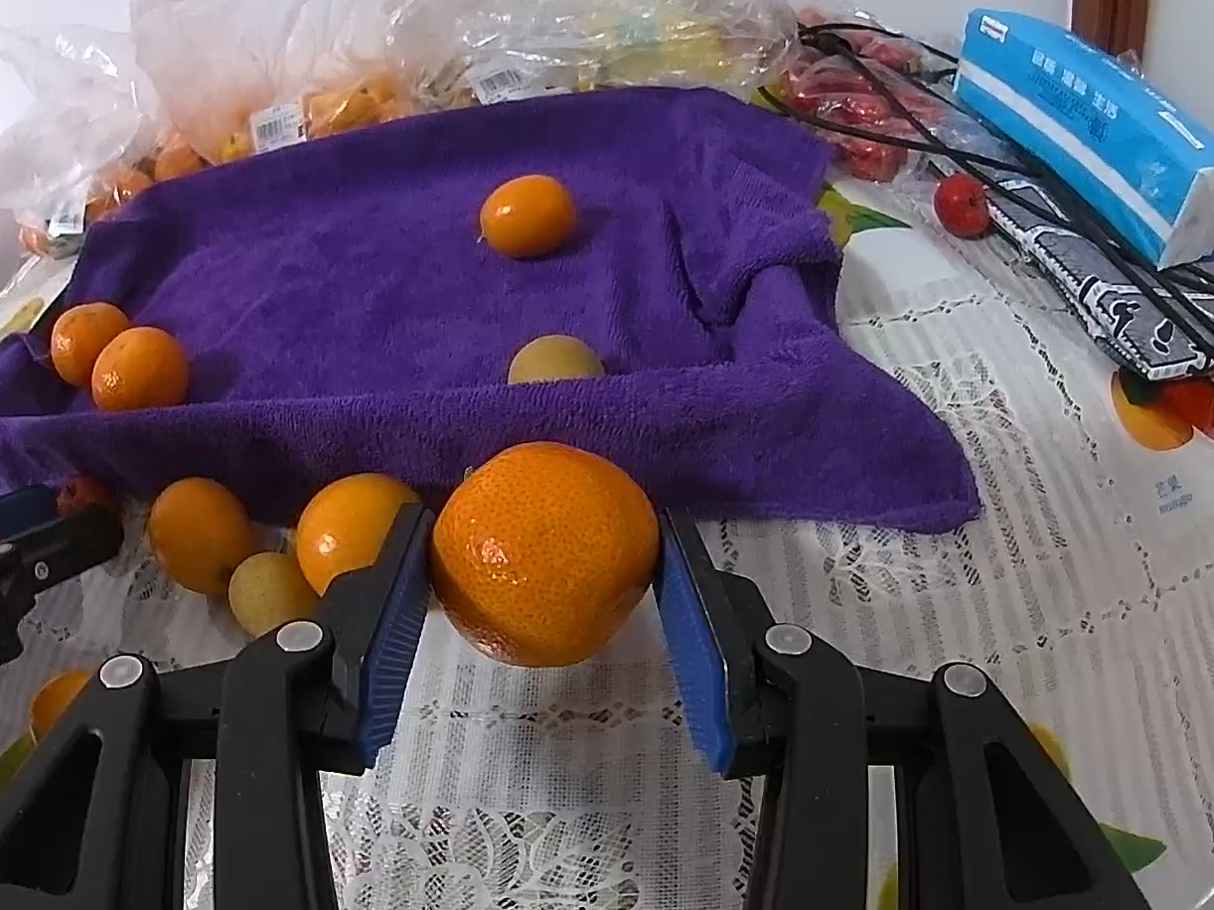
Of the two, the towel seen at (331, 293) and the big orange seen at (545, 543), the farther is the towel.
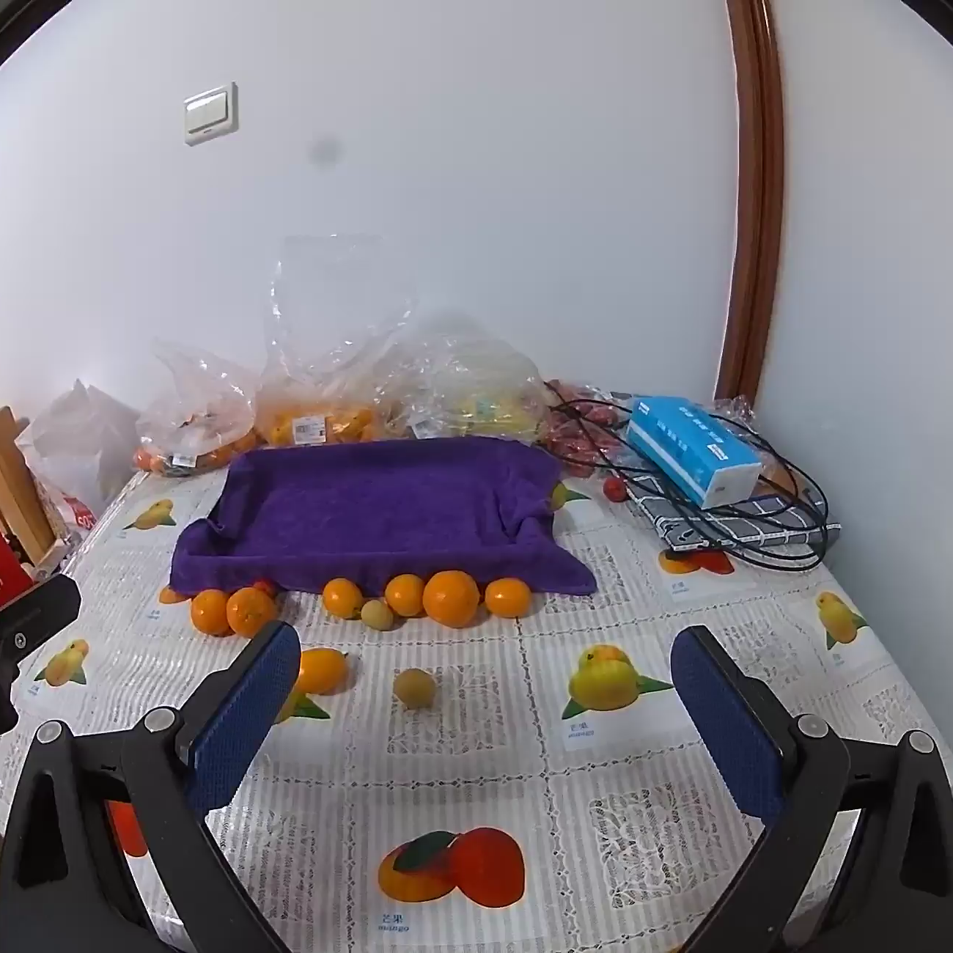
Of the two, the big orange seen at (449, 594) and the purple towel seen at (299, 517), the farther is the purple towel.
